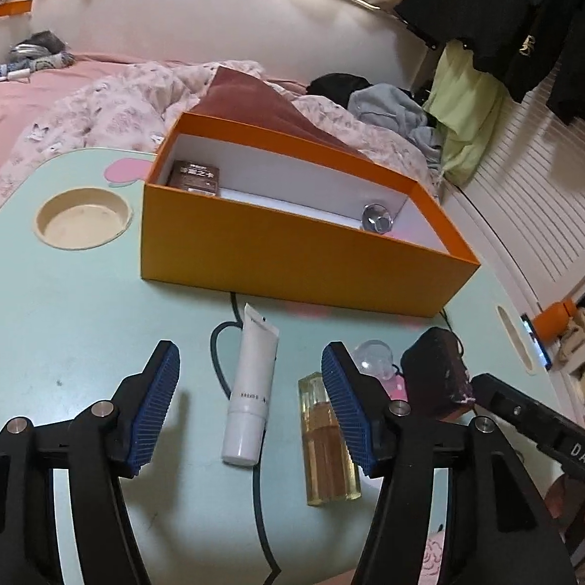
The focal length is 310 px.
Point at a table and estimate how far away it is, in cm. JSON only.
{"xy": [0, 295], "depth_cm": 13.9}
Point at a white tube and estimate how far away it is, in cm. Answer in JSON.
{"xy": [251, 397], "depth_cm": 13.3}
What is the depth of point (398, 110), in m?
0.953
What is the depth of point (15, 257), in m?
0.161
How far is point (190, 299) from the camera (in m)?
0.181
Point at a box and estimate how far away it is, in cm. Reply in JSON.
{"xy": [300, 261], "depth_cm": 17.6}
